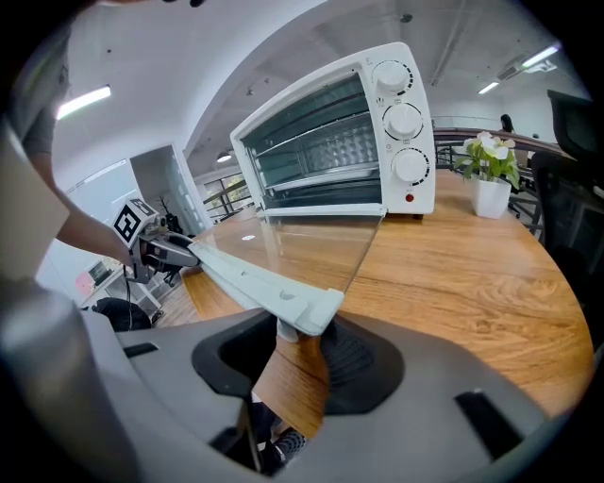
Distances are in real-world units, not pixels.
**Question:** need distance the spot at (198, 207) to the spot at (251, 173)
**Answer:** About 3.096 m.

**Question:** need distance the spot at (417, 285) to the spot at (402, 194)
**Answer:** About 0.138 m.

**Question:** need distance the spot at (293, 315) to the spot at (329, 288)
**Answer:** About 0.074 m.

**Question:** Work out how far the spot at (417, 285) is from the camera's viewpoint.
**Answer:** Roughly 0.115 m.

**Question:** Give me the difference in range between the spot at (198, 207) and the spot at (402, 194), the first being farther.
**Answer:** The spot at (198, 207) sits 2.425 m further back.

